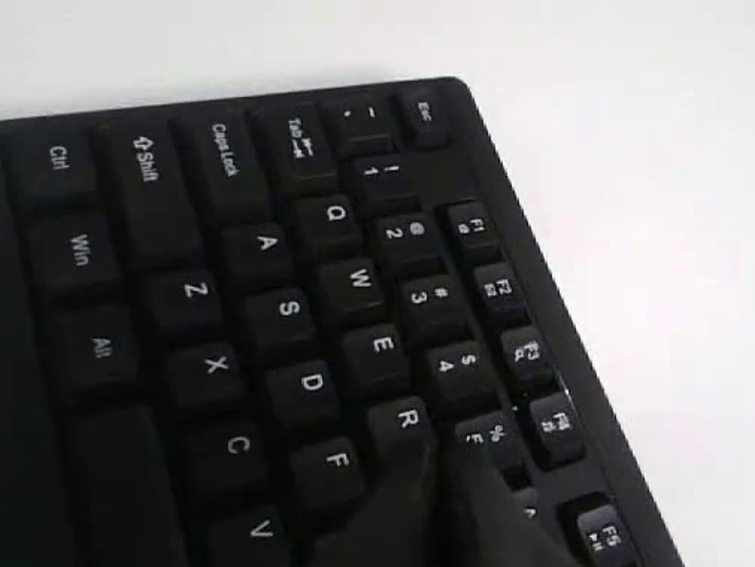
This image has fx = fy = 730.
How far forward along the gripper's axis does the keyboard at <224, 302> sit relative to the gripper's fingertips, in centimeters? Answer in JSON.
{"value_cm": 6.2}
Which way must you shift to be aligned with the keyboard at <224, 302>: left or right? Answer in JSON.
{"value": "left"}
